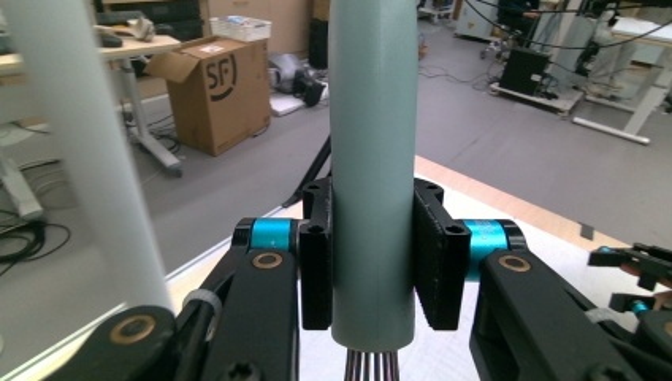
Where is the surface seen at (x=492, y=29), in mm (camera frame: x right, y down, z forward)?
(2248, -2280, 4863)

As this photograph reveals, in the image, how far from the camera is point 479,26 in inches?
195.54

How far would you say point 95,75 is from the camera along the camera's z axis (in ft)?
0.340

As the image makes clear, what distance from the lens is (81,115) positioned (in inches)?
4.08

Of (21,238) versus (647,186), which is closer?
(21,238)

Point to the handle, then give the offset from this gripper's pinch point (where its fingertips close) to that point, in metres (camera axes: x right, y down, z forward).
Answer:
[373,167], offset (-0.001, -0.012, -0.027)

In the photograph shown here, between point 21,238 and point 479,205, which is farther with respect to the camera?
point 21,238

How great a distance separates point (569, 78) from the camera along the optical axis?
10.655 ft

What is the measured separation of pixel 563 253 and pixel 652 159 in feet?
8.986

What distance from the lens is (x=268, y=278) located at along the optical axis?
64 millimetres

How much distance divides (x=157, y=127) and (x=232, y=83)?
626mm

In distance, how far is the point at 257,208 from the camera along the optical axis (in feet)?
5.176

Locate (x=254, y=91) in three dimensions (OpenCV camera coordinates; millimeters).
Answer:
(-465, -568, 1990)

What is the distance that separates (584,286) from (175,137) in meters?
2.047

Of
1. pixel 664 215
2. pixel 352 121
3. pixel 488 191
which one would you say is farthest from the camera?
pixel 664 215

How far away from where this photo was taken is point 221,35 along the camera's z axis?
189.1cm

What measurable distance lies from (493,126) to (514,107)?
2.020ft

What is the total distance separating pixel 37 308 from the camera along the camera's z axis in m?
1.086
